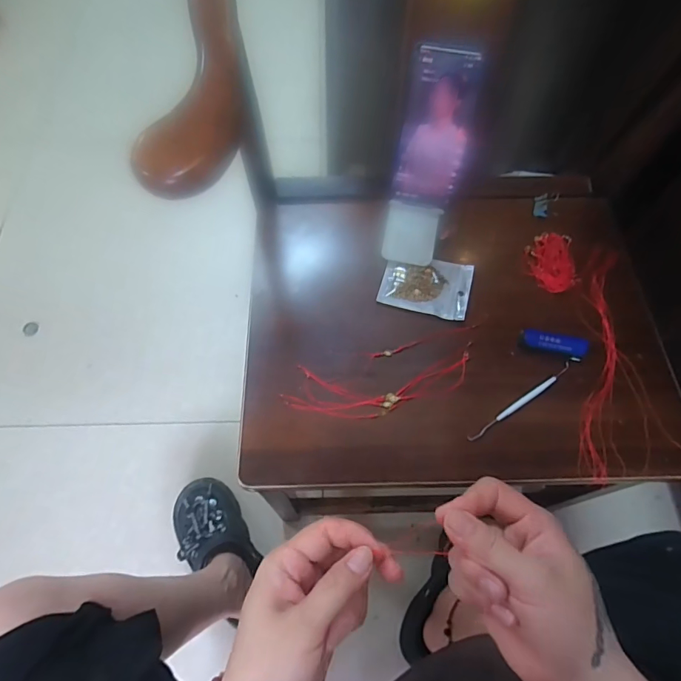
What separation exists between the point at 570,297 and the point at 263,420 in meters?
0.397

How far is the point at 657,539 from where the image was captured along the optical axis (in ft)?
1.282

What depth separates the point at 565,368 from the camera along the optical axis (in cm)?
49.2

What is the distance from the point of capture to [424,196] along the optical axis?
20.57 inches

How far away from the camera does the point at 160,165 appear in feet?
1.077

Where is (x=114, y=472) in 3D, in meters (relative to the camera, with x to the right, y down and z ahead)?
(-0.422, 0.246, 0.822)

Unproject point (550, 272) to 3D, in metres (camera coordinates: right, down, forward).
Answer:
(0.260, -0.084, 0.546)

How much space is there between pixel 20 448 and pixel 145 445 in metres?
0.257

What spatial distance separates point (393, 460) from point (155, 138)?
14.01 inches

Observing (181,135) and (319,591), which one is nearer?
(319,591)

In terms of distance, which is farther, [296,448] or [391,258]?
[391,258]

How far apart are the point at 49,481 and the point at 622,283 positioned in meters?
0.998

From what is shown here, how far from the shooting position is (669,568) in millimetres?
373

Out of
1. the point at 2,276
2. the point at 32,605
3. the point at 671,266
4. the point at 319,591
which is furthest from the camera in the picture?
the point at 2,276

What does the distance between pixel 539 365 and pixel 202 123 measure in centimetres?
41.3

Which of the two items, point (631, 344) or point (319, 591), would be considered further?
point (631, 344)

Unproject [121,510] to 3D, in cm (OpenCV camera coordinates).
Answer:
(-39.3, 30.5, 79.2)

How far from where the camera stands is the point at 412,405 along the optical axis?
47.5 cm

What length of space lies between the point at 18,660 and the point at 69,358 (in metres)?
0.734

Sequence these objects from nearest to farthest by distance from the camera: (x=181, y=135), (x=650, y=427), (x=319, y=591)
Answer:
1. (x=319, y=591)
2. (x=181, y=135)
3. (x=650, y=427)

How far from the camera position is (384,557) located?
28.6cm

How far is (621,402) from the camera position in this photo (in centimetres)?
47.8

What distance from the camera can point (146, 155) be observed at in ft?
1.056
